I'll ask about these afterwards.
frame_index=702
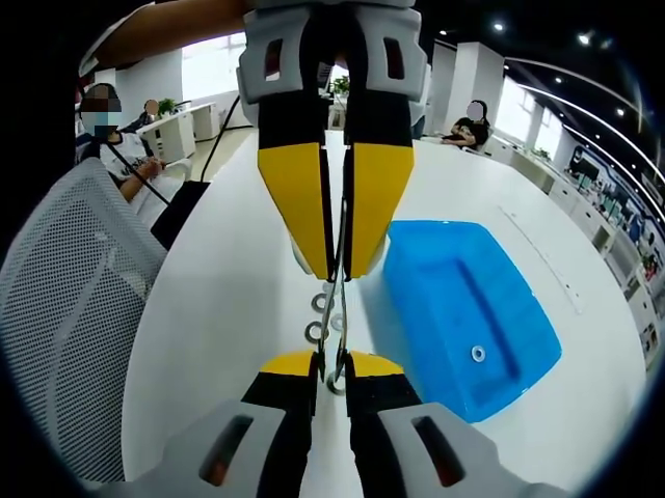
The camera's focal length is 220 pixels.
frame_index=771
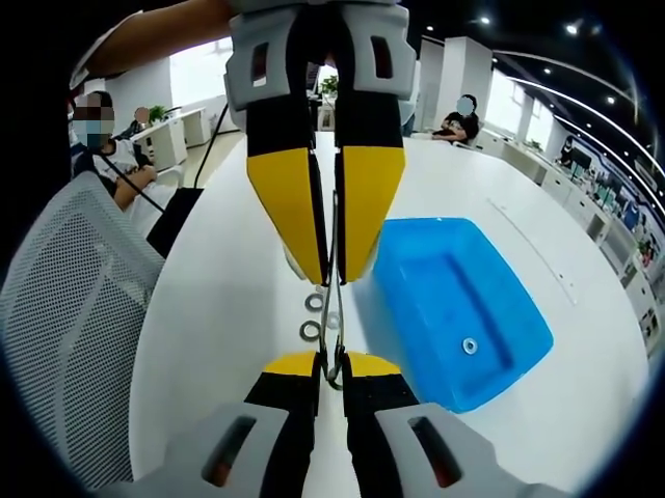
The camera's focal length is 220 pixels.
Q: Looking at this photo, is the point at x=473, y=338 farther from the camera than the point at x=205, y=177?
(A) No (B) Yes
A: (A)
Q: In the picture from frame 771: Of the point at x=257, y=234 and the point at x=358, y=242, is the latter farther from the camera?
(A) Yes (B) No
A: (B)
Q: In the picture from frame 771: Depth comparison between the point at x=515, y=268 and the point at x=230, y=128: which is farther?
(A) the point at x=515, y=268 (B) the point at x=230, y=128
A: (B)
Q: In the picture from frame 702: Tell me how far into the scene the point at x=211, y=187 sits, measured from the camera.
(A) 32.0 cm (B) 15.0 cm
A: (A)
